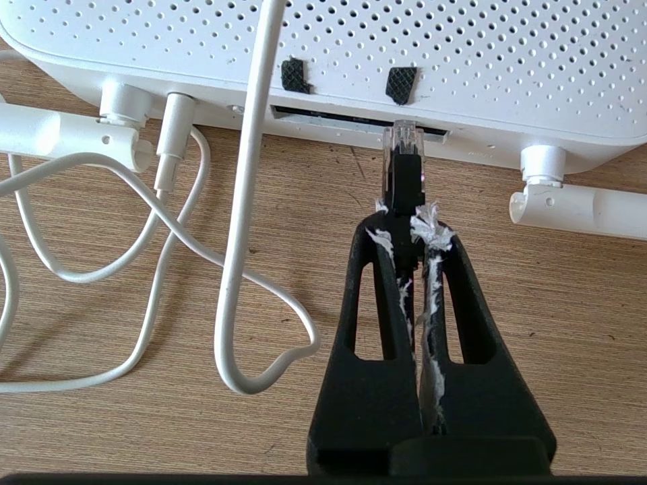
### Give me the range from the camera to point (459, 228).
16.3 centimetres

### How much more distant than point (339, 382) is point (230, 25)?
5.5 centimetres

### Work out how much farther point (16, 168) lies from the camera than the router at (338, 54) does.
2.5 centimetres

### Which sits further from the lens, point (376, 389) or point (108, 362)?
point (108, 362)

